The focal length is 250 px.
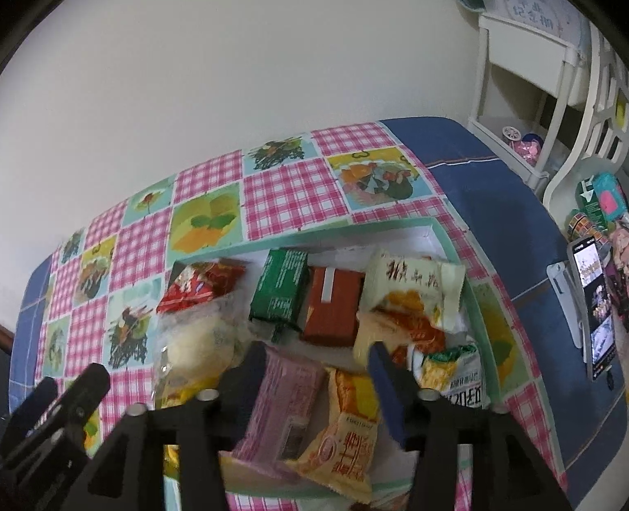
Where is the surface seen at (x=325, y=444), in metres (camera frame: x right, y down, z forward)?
(0.007, 0.118, 0.126)

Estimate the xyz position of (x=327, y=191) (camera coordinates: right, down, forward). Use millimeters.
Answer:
(16, -82, 316)

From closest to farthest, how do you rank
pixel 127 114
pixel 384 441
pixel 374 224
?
pixel 384 441 → pixel 374 224 → pixel 127 114

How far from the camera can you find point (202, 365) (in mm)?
162

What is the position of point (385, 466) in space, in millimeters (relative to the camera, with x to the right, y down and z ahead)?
(57, 164, 142)

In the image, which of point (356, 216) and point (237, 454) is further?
point (356, 216)

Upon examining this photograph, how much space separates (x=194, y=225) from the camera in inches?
12.62

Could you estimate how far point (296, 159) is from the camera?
14.41 inches

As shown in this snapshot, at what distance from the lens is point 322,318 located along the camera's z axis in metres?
0.199

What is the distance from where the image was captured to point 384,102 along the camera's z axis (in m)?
0.401

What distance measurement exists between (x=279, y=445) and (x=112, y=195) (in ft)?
1.719

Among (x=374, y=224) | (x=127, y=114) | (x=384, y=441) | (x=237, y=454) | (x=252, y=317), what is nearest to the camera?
(x=237, y=454)

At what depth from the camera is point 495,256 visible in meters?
0.237

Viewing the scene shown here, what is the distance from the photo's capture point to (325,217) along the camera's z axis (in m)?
0.296

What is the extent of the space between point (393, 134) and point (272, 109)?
209 millimetres

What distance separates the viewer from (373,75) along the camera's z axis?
1.178 ft

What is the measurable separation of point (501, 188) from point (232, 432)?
420mm

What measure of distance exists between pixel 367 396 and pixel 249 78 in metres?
0.443

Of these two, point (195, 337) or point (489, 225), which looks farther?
point (489, 225)

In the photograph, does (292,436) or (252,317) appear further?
(252,317)

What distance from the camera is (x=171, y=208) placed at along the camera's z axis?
353mm

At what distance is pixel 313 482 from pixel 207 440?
0.163 meters

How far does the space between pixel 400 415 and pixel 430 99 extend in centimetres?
54.6
